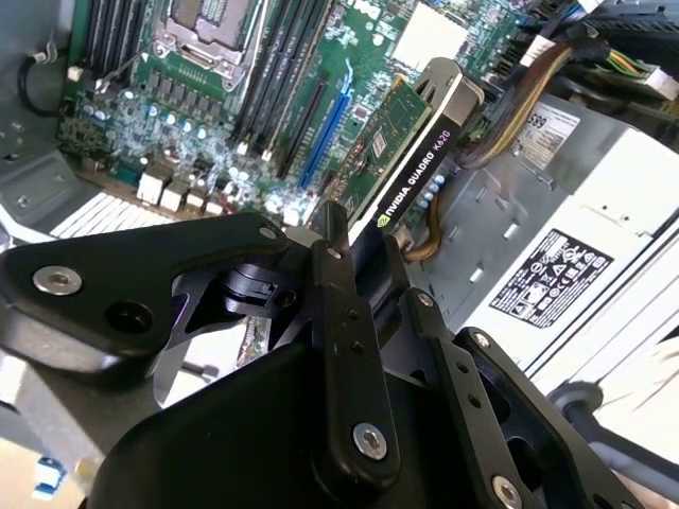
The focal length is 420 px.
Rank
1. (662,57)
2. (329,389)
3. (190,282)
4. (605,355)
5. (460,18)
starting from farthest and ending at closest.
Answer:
(605,355)
(460,18)
(662,57)
(190,282)
(329,389)

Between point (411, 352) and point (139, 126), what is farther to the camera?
point (139, 126)

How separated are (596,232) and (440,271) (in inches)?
4.67

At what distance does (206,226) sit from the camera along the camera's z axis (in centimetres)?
9.8

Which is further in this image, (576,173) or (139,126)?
(139,126)

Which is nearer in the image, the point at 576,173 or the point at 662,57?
the point at 576,173

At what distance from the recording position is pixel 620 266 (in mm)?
261

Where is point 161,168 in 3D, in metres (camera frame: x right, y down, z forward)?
(-0.155, -0.075, 0.366)

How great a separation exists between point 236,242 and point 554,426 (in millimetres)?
82

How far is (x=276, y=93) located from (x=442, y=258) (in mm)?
191

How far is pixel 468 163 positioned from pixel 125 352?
0.277m

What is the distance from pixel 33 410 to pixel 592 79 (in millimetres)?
342

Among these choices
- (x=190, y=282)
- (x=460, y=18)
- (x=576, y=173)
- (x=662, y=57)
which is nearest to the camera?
(x=190, y=282)

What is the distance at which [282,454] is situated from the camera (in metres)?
0.063

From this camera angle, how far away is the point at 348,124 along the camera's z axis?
13.95 inches

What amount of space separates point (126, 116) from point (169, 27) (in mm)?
82

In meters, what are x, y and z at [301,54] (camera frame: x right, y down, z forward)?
(-0.028, -0.155, 0.326)

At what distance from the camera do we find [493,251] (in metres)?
0.285

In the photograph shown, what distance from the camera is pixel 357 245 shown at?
14.5cm

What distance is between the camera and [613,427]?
905mm

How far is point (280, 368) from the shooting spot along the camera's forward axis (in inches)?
3.07

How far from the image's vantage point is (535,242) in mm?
253

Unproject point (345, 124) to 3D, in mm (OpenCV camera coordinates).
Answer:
(6, -109, 354)
